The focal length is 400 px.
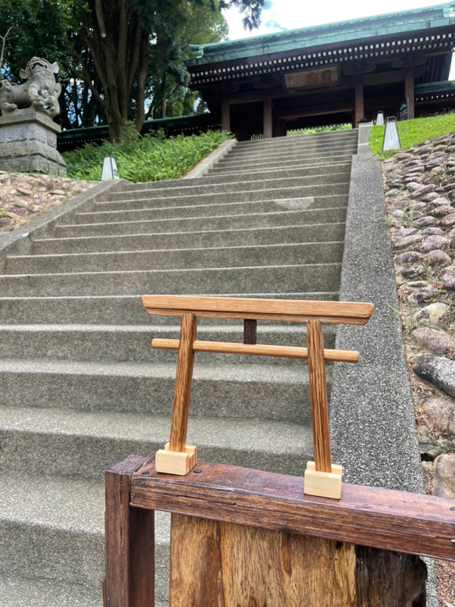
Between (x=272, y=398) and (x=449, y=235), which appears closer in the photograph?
(x=272, y=398)

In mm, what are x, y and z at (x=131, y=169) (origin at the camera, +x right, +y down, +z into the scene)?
(-1518, -2111, 6277)

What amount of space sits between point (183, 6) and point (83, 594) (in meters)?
12.1

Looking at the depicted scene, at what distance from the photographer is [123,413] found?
2.00 m

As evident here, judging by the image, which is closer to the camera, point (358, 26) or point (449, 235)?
point (449, 235)

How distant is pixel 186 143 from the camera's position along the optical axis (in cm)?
793

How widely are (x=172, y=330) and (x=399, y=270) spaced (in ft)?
4.61

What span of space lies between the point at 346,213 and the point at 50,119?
15.7 feet

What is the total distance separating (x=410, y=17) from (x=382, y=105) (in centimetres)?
232

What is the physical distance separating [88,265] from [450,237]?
2.71 meters

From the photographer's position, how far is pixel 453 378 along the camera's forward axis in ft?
5.21

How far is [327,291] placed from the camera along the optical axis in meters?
2.57

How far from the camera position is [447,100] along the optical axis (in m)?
11.2

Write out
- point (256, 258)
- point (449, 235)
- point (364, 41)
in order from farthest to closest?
point (364, 41)
point (256, 258)
point (449, 235)

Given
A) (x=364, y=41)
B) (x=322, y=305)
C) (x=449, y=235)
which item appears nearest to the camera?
(x=322, y=305)

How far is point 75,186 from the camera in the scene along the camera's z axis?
17.3ft

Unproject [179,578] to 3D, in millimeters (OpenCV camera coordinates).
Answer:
(-98, 563, 813)

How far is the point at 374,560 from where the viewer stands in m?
0.72

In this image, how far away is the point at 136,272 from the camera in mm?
2965

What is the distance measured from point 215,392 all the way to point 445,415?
969 mm

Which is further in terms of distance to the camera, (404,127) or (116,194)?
(404,127)

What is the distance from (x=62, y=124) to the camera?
653 inches

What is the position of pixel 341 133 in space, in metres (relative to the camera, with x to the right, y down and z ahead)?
(2.26, -3.38, 7.89)
